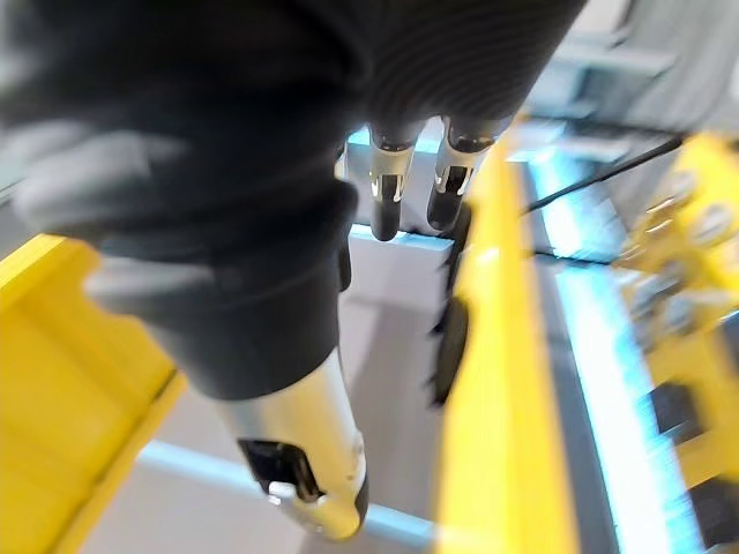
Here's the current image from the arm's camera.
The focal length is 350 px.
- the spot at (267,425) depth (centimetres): 8.8
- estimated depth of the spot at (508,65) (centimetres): 6.5
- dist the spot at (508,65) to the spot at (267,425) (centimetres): 9.4
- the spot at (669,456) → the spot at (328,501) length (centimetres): 88.9
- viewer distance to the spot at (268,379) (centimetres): 7.2
